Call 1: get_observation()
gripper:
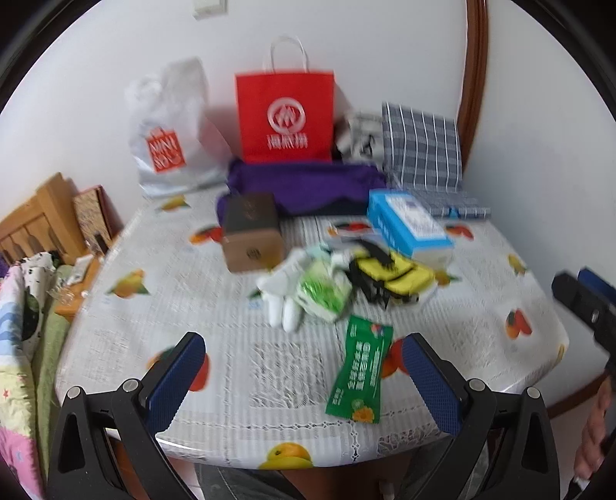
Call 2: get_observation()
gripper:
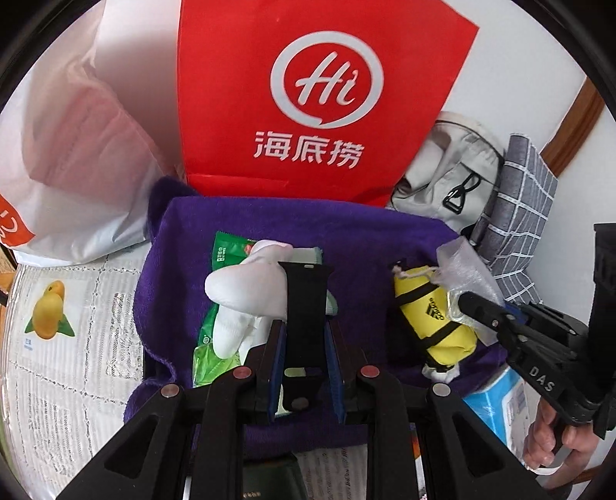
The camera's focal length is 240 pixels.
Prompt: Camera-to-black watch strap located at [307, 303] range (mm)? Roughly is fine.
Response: 129mm.

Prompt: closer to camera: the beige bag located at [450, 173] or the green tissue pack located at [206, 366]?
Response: The green tissue pack.

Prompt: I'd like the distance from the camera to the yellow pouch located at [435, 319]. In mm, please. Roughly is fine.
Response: 200mm.

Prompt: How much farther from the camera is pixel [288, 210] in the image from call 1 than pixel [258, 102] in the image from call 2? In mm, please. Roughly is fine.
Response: 262mm.

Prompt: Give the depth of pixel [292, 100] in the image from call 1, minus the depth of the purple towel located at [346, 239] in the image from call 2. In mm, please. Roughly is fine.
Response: 192mm.

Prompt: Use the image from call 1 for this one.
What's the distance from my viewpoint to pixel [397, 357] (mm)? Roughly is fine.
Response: 243mm.

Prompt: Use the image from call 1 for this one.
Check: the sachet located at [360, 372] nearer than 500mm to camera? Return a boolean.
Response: True

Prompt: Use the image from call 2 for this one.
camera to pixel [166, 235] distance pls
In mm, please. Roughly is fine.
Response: 175mm.

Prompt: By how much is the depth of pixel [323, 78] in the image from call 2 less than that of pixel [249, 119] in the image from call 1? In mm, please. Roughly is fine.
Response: 338mm.

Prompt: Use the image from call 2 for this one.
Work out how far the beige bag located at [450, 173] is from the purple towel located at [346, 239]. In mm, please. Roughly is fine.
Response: 164mm.

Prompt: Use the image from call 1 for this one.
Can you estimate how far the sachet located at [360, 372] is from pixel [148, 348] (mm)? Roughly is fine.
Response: 254mm.

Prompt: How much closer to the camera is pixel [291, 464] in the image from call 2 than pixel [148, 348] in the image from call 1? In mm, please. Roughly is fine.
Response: 141mm.

